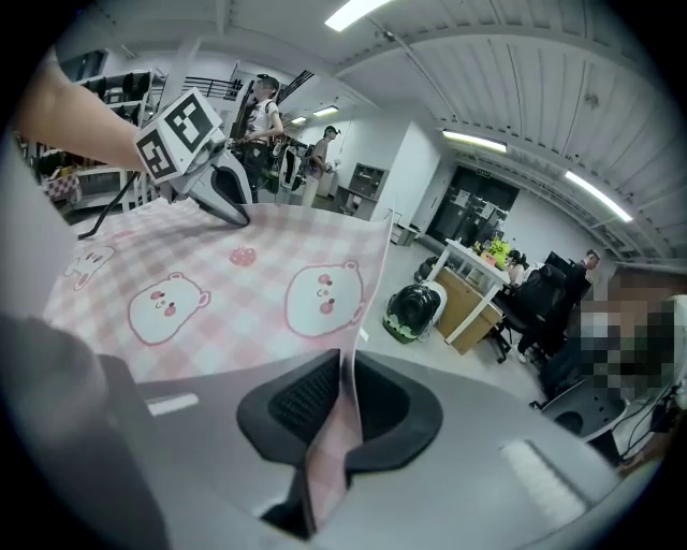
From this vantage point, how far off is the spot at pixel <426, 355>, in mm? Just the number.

1119

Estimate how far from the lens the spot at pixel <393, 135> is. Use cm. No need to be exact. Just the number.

249

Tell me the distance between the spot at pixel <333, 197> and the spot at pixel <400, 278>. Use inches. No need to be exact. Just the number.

113

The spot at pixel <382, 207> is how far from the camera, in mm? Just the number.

3128

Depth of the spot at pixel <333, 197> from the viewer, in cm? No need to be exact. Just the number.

390

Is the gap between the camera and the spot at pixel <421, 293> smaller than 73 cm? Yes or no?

No.

